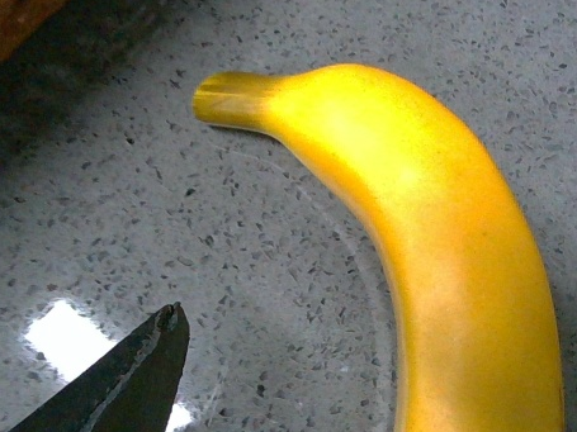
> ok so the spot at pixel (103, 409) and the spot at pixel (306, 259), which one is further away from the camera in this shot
spot at pixel (306, 259)
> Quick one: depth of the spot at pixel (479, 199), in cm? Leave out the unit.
10.7
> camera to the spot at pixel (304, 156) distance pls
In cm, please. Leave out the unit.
13.3
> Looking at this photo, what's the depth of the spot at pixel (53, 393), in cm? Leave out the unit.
13.8
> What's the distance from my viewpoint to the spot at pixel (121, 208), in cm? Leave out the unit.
15.4
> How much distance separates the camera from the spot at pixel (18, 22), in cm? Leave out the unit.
14.3
